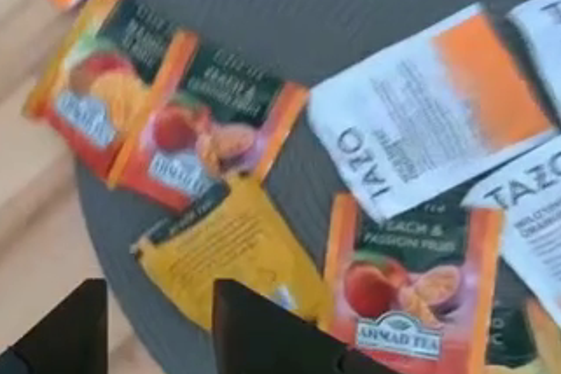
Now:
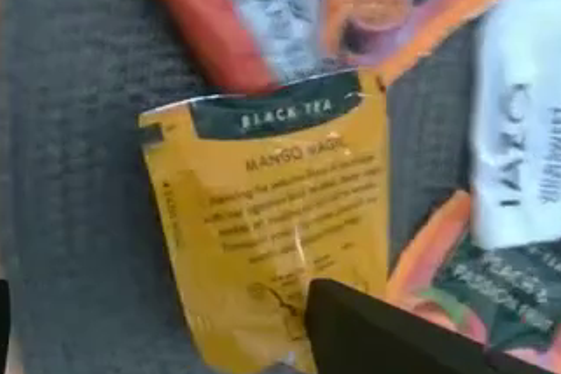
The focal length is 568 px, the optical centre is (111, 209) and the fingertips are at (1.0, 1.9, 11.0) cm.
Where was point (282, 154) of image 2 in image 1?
[194, 235]
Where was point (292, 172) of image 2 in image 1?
[201, 241]
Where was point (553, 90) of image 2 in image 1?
[368, 123]
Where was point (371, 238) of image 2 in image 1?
[261, 250]
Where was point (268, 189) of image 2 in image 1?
[193, 253]
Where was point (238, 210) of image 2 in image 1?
[181, 268]
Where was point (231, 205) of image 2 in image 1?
[178, 267]
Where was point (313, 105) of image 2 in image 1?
[201, 207]
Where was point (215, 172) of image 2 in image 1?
[166, 257]
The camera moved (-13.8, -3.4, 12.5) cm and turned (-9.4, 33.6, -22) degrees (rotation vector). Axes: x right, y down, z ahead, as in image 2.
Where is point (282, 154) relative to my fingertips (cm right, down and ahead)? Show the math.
Same point in image 1: (194, 235)
Lens distortion: small
With the camera's turn undone = (194, 235) rotated by (9.4, -33.6, 22) degrees = (-148, 102)
Disparity in x = -148 − 282 = -430 px
Pixels from centre = -148 − 111 = -259 px
Depth = (focal length × move right − pixels from centre × move ahead) / disparity = (568 × (-13.8) − (-259) × 12.5) / (-430) = (-7838.4 − (-3237.5)) / (-430) = -4600.9 / (-430) = 10.7 cm
Right of the camera = (x − centre x) × depth / focal length = (282 − 111) × 10.7 / 568 = 3.2 cm
Down from the camera = (y − centre y) × depth / focal length = (154 − 209) × 10.7 / 568 = -1.0 cm
Offset = (right, down, depth) − fingertips = (3.2, -1.0, 10.7) − (1.0, 1.9, 11.0) = (2.2, -2.9, -0.3) cm
Would the fingertips close on that exact spot? no
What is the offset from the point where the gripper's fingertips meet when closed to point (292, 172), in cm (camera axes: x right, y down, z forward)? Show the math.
Same point in image 1: (201, 241)
Lens distortion: small
With the camera's turn undone = (201, 241) rotated by (9.4, -33.6, 22) degrees = (-142, 111)
Disparity in x = -142 − 292 = -434 px
Pixels from centre = -142 − 111 = -253 px
Depth = (focal length × move right − pixels from centre × move ahead) / disparity = (568 × (-13.8) − (-253) × 12.5) / (-434) = (-7838.4 − (-3162.5)) / (-434) = -4675.9 / (-434) = 10.8 cm
Right of the camera = (x − centre x) × depth / focal length = (292 − 111) × 10.8 / 568 = 3.4 cm
Down from the camera = (y − centre y) × depth / focal length = (172 − 209) × 10.8 / 568 = -0.7 cm
Offset = (right, down, depth) − fingertips = (3.4, -0.7, 10.8) − (1.0, 1.9, 11.0) = (2.4, -2.6, -0.2) cm
Would the fingertips close on that exact spot? no
